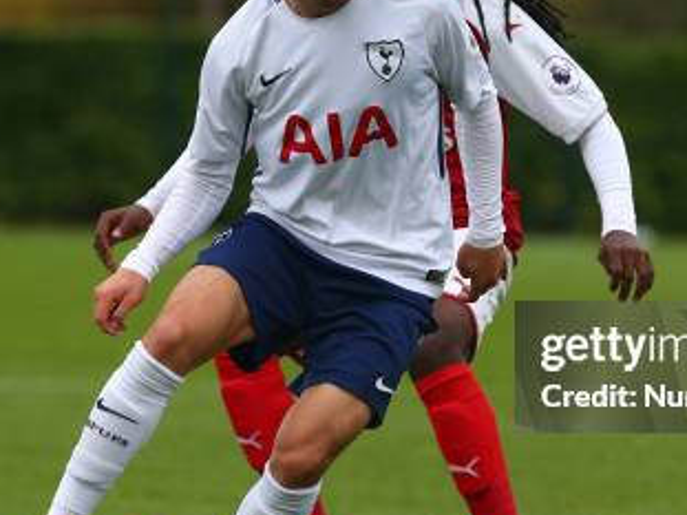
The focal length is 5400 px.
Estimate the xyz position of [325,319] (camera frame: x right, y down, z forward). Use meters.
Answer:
(-0.04, 0.15, 13.04)

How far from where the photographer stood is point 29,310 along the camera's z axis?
3756 centimetres

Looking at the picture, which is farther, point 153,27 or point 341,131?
point 153,27

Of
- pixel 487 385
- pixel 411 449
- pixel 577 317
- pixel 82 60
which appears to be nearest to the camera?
pixel 577 317

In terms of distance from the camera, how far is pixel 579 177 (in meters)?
56.6

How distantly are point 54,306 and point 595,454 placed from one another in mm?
15236

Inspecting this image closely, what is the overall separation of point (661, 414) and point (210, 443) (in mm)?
8521

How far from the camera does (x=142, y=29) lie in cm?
5775

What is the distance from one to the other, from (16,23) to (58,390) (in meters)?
42.0

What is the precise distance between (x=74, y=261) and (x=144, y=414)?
34688 millimetres

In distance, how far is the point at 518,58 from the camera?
14.4m

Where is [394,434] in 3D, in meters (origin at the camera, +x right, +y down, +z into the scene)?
(0.23, 0.80, 24.46)

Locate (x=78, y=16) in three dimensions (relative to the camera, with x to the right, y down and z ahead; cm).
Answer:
(-355, -323, 7232)

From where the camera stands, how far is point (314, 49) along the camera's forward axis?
42.0ft

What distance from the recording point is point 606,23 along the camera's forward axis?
71.9m

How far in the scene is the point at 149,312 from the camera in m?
36.0

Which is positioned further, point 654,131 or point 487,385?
point 654,131

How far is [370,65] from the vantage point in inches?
504

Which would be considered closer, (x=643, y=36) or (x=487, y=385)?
(x=487, y=385)

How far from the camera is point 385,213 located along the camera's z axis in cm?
1304

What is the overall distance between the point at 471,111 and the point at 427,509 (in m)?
6.61

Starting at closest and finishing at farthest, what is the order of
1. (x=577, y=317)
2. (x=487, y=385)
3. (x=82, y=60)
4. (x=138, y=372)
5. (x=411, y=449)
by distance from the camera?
(x=138, y=372), (x=577, y=317), (x=411, y=449), (x=487, y=385), (x=82, y=60)

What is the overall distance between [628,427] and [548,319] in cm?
55
